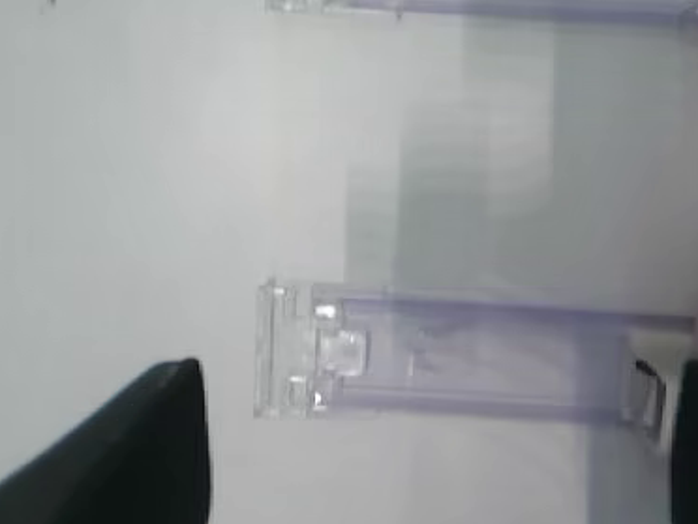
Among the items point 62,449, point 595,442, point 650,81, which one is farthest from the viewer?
point 595,442

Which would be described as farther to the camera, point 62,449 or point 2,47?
point 2,47

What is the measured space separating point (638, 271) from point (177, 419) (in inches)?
7.31

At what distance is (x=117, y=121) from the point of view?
26.9 cm

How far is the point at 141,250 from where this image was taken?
0.907 feet

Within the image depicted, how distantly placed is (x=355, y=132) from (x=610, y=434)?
118 millimetres

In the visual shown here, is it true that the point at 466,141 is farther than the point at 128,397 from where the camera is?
Yes

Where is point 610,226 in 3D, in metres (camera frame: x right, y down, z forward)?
(0.076, -0.010, 0.262)

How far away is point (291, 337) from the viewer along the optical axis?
277 mm

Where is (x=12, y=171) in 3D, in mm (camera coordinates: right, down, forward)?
(-96, -26, 275)

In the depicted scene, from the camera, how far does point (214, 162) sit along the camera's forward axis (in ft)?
0.882

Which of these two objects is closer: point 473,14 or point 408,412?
point 473,14

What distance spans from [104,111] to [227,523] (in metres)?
0.128

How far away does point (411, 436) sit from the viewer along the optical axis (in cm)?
28.0

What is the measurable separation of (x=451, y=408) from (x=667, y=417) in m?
0.070

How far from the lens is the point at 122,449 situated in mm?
97

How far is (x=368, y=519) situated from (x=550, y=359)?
0.074 meters

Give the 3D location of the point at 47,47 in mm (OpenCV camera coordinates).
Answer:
(-85, -61, 267)

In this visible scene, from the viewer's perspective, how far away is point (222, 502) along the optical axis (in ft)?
0.954

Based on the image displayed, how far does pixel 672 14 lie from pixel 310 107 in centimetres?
10.6

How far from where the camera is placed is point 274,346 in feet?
0.912

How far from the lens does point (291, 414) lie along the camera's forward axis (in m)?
0.282

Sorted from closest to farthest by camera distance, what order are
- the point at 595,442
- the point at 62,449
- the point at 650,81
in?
the point at 62,449, the point at 650,81, the point at 595,442
